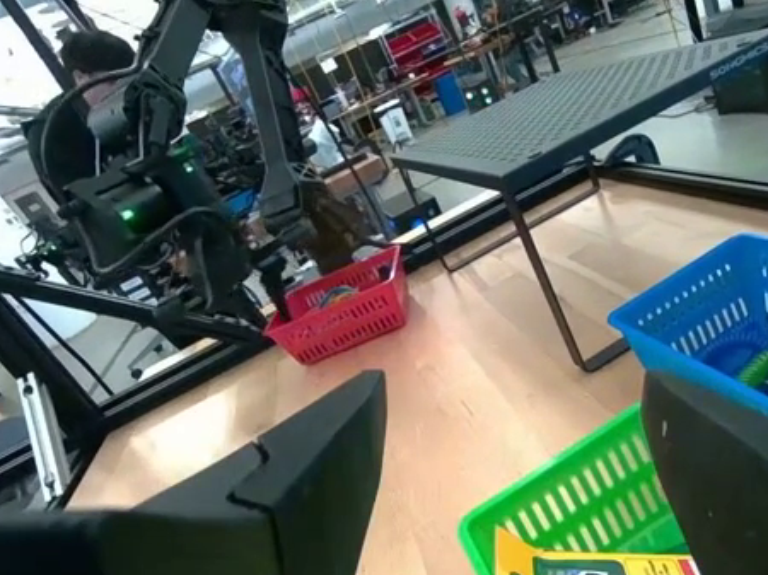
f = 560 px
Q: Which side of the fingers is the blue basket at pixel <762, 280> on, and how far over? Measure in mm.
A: Right: 174mm
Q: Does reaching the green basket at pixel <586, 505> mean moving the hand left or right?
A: Right
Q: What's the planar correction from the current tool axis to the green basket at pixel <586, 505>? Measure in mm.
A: Right: 43mm; down: 122mm
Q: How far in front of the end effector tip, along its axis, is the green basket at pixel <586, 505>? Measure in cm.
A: 10.9cm
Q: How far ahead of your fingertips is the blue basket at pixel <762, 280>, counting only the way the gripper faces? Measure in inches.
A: 9.3in
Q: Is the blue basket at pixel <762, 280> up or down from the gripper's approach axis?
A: Down
